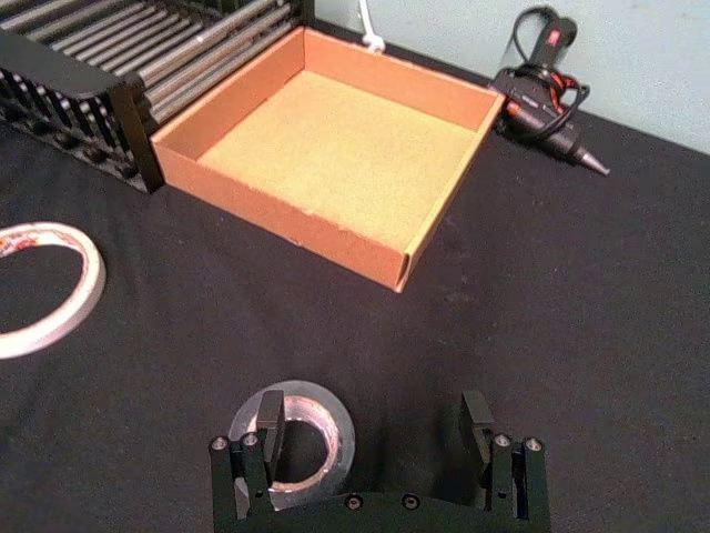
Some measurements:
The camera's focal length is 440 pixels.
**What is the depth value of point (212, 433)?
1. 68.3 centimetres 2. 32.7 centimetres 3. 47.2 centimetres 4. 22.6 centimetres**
4.

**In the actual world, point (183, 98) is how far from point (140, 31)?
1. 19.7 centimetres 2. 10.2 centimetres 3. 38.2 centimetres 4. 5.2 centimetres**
1.

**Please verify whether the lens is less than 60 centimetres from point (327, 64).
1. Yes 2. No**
1.

